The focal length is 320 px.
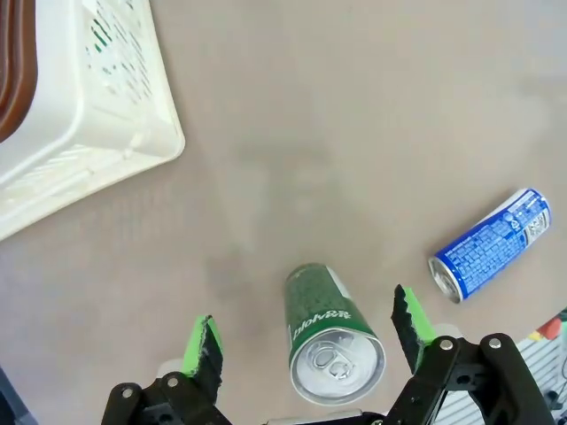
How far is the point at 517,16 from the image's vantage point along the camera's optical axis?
10.18 inches

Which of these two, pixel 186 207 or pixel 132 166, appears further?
pixel 186 207

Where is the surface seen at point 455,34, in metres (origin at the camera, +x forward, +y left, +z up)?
(0.262, -0.179, 0.191)

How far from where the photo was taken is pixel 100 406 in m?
0.299

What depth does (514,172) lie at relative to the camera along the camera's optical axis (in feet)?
0.920

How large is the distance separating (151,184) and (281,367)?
21.4 centimetres

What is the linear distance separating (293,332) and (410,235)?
0.164 metres

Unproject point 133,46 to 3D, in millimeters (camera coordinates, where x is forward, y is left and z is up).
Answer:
(198, 113, 129)

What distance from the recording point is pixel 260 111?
10.54 inches

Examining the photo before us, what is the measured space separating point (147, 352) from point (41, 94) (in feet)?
0.942

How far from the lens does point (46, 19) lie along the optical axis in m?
0.076

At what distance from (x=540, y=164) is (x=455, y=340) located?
322 mm

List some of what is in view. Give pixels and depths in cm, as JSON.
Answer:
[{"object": "white basket", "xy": [98, 116], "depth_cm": 11.9}]

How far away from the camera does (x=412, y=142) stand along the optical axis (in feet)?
0.900

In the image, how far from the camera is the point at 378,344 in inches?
6.11

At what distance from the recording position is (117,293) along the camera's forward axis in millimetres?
283

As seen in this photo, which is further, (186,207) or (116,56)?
(186,207)

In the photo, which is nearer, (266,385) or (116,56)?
(116,56)
